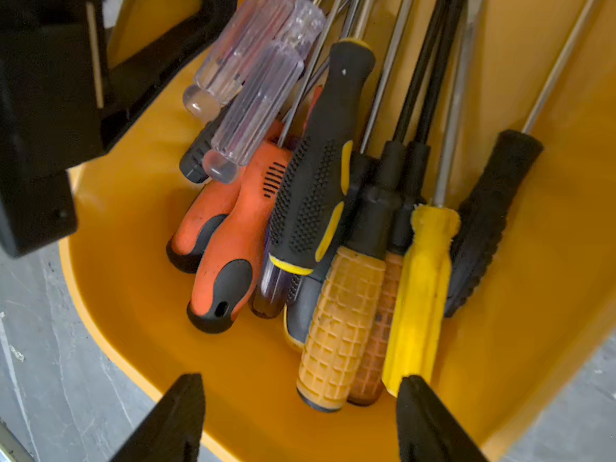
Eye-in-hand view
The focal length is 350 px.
Which vertical way does the arm shift, in its camera's picture, to aim straight at the black-and-yellow handle near 315,181? Tell me briefly.
=> Up, in its own frame.
The black-and-yellow handle near 315,181 — how far ahead of the fingertips along the approach axis? No need to be exact. Answer in a sentence.
=> The black-and-yellow handle near 315,181 is 0.05 m ahead.
How far is the black-and-yellow handle near 315,181 laterally from where the fingertips are? No need to be exact. Reply in plain English.
=> 0.01 m to the right to line up with the black-and-yellow handle near 315,181.
